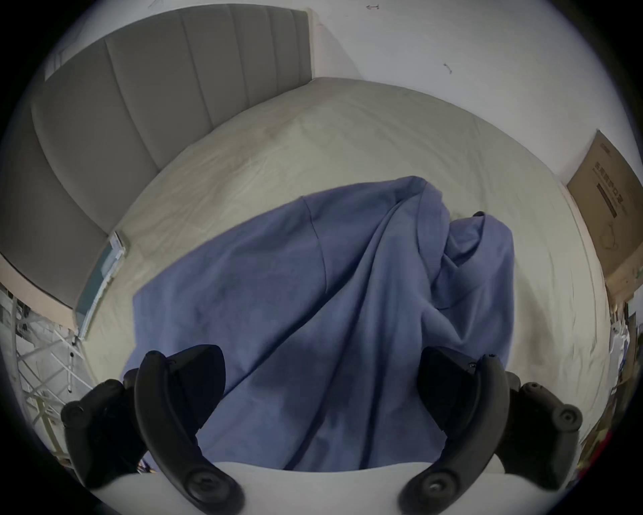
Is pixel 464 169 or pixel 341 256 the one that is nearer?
pixel 341 256

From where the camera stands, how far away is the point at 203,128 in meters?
0.301

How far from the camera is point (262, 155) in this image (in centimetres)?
23.3

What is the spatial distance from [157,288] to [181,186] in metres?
0.164

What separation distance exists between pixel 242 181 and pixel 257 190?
0.032 metres

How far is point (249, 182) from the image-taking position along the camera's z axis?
0.203 meters

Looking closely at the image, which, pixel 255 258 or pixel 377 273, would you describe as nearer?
pixel 377 273

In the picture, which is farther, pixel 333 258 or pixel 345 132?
pixel 345 132

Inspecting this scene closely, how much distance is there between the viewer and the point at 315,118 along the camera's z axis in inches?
11.68

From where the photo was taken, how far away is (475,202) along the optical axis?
0.190 meters

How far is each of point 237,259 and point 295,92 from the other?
607 millimetres

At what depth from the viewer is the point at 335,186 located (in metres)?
0.195

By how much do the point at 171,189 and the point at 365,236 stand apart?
0.279 meters

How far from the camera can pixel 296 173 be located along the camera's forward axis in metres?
0.207

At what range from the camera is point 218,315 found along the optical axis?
122 mm

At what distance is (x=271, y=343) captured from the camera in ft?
0.372

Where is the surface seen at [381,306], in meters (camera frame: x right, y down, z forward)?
(0.036, 0.028, 0.107)

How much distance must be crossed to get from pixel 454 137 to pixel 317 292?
0.432 m

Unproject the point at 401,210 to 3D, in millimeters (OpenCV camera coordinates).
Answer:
(66, -40, 146)

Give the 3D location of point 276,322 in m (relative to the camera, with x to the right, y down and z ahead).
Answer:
(-0.030, 0.042, 0.118)

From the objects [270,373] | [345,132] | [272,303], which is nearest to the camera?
[270,373]

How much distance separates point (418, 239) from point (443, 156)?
0.741 feet

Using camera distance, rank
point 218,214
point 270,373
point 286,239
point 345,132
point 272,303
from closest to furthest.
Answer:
point 270,373 → point 272,303 → point 286,239 → point 218,214 → point 345,132
